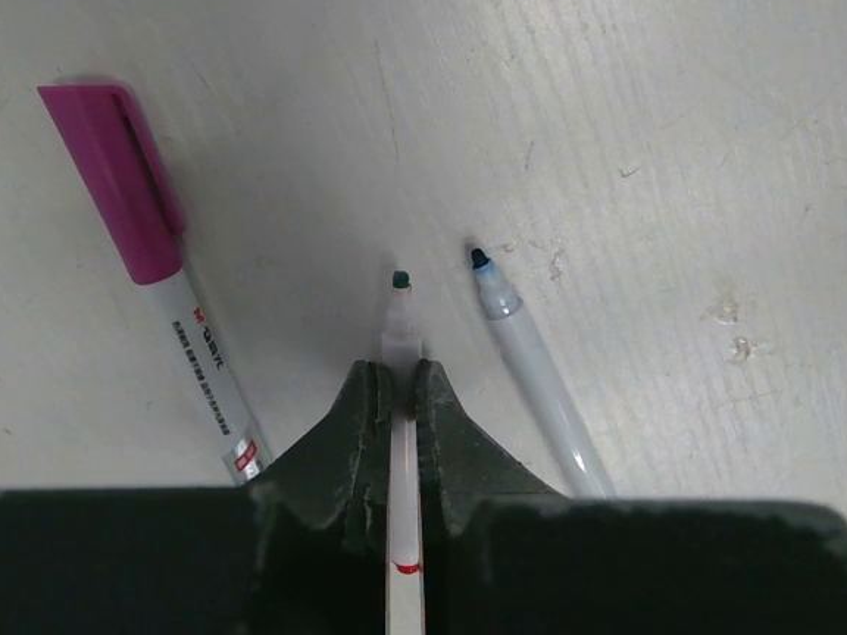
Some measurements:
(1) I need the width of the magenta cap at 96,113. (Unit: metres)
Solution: 0.015 m
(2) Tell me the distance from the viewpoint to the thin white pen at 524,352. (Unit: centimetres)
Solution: 14.7 cm
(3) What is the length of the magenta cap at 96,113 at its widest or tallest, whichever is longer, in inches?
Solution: 1.6 in
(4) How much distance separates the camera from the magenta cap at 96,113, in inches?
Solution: 4.7 in
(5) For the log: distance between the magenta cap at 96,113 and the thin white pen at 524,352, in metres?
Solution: 0.101 m
